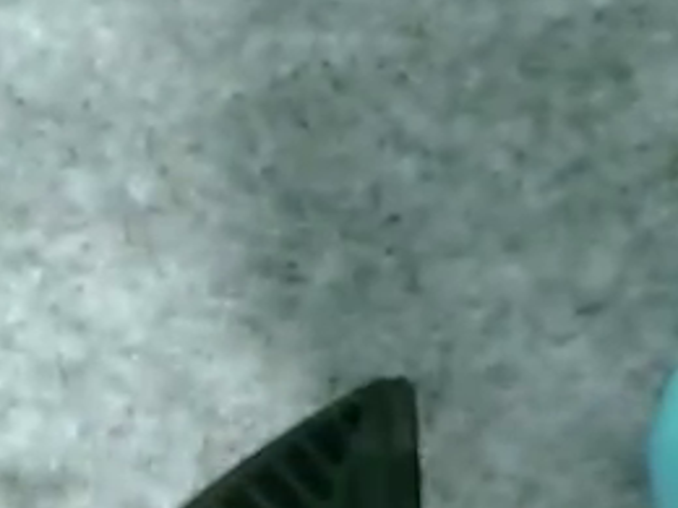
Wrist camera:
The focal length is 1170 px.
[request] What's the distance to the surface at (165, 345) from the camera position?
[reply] 0.124 m.
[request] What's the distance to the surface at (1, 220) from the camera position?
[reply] 0.121 m.
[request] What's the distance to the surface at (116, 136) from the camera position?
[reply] 0.117 m.
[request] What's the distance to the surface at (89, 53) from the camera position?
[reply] 0.114 m.
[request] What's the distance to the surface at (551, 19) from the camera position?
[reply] 0.109 m.
